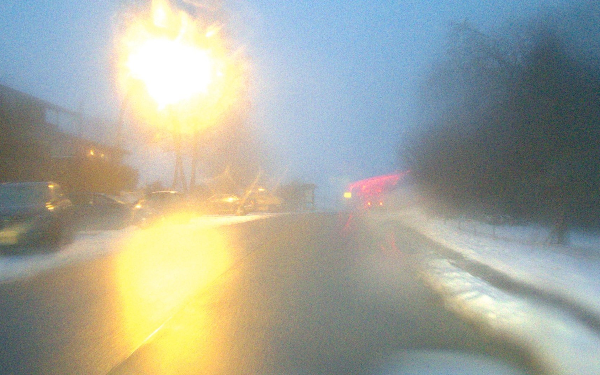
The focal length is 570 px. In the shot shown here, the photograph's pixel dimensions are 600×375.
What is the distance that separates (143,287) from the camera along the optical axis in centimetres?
890

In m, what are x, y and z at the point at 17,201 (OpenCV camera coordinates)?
(-6.21, 0.29, 12.71)

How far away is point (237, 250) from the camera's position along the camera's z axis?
46.8 ft

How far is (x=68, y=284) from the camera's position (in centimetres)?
919

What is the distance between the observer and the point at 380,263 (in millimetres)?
12159

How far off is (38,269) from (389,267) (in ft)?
21.7

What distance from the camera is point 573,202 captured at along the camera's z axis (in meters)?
18.7

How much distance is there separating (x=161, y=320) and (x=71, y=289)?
2.58m

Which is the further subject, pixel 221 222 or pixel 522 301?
pixel 221 222

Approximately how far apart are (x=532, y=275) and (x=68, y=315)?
691 centimetres

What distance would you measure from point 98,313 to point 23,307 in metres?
1.06

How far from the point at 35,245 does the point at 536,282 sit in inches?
410

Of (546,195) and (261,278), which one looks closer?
(261,278)

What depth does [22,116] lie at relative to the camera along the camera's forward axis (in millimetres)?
29454

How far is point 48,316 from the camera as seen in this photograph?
6749 millimetres

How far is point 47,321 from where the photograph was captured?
6.69 metres

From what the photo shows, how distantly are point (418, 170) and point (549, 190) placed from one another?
8.81 m

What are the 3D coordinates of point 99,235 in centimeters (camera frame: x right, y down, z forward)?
(-627, 143, 1799)

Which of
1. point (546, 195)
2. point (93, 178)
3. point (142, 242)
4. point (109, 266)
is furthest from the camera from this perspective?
point (93, 178)

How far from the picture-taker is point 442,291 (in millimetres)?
8759

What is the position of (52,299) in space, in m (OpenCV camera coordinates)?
(-3.37, 1.45, 7.87)

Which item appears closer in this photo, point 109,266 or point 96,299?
point 96,299

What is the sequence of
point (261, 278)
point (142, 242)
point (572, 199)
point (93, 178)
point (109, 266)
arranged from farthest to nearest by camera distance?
point (93, 178) > point (572, 199) > point (142, 242) > point (109, 266) > point (261, 278)
